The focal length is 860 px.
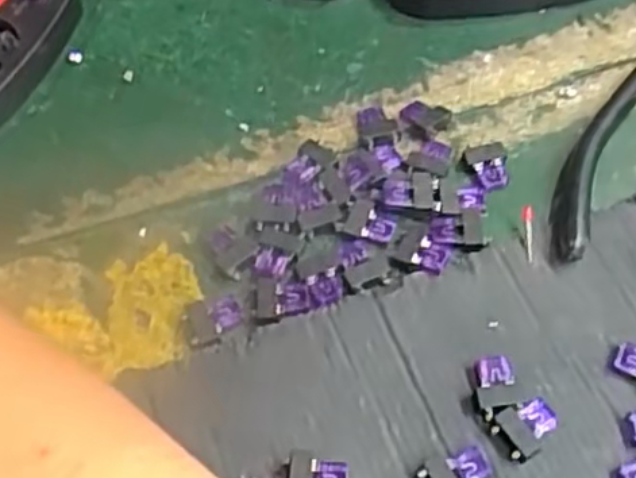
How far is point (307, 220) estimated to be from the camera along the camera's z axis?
12.64 inches

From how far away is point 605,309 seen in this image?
0.965ft

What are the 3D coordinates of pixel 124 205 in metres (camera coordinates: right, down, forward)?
(-0.074, -0.013, 0.339)

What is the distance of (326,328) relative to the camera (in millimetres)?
299

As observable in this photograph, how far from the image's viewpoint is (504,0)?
382 mm

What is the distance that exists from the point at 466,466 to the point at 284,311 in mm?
83

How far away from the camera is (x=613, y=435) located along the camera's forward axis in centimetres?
27.2

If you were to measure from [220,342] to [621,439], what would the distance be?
13.6cm

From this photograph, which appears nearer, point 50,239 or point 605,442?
point 605,442

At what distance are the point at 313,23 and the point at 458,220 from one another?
122 millimetres

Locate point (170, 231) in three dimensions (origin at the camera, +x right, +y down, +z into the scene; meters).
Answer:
(-0.055, -0.003, 0.328)

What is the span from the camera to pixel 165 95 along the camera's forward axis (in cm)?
37.0

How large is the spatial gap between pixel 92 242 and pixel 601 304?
0.186 m

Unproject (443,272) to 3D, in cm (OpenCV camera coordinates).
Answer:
(4.5, 1.2, 30.7)

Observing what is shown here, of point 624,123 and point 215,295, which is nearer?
point 215,295

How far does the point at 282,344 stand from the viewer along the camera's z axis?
0.298 meters

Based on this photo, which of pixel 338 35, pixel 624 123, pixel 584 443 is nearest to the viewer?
pixel 584 443

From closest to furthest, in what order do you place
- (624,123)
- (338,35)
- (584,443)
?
(584,443) → (624,123) → (338,35)

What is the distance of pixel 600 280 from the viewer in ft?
0.984

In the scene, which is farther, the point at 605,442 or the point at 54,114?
the point at 54,114

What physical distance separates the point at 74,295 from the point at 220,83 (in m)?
0.110

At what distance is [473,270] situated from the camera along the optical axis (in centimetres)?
30.8

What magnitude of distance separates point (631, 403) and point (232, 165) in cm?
17.4
